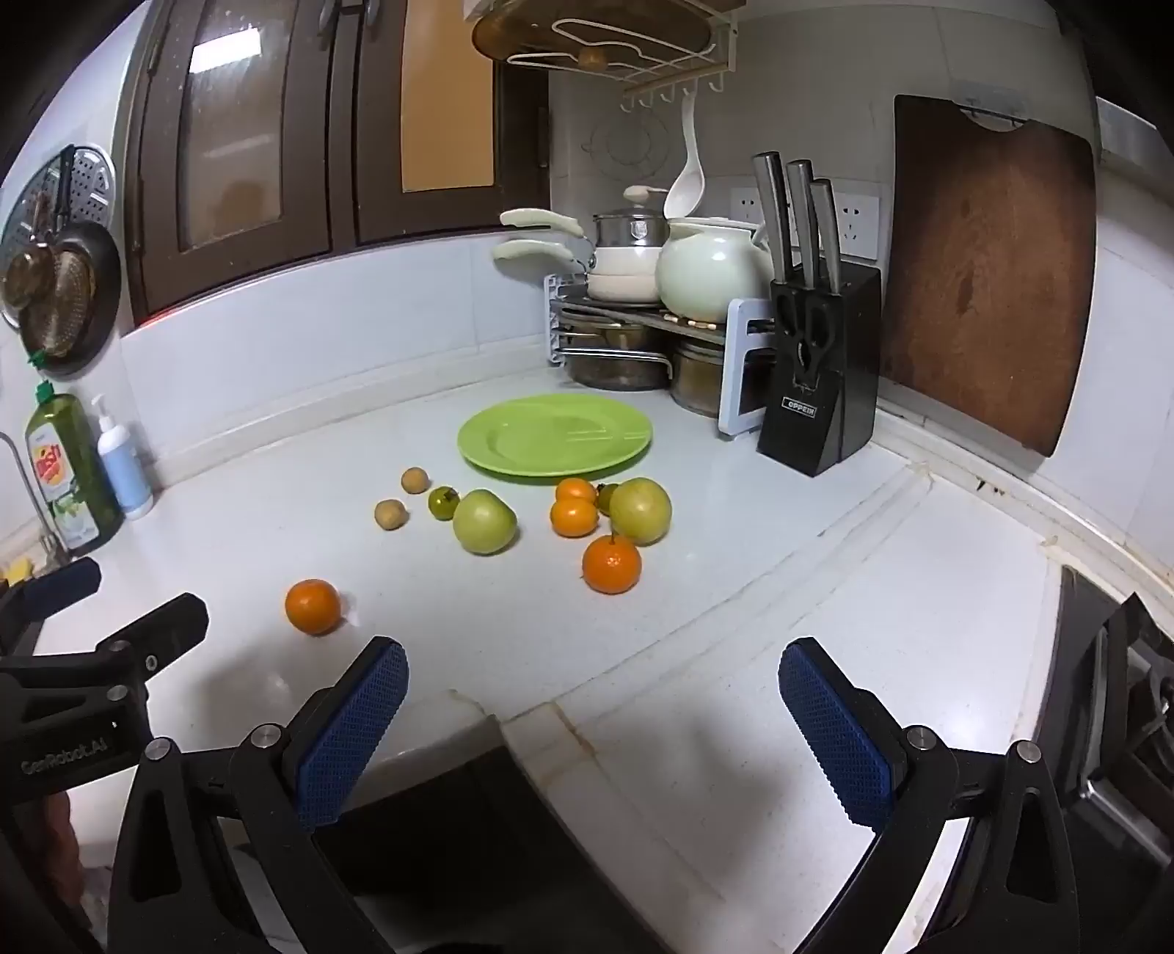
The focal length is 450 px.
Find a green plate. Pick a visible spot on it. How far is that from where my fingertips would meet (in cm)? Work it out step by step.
Where the fingertips would meet: pixel (597, 629), depth ≈ 12.9 cm
Green plate: pixel (548, 435), depth ≈ 53.0 cm
Forward = object depth − fingertip depth = 53.0 − 12.9 = 40.1 cm
Right of the fingertips ≈ -5.5 cm
Down from the fingertips ≈ -11.9 cm
Total distance = √(forward² + right² + down²) = √(40.1² + (-5.5)² + (-11.9)²) = 42.2 cm
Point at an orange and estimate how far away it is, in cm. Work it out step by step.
Position in the image: (613, 561)
Edge pixels: (612, 534), (612, 594)
Apparent size = 594 − 534 = 60 px
Physical size ≈ 4.1 cm
Depth = focal length × physical size ÷ apparent size = 450 × 4.1 ÷ 60 = 30.7 cm
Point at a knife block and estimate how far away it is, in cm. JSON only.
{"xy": [821, 409], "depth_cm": 41.9}
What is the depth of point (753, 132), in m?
0.479
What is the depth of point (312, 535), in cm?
37.1
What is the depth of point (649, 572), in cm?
33.3
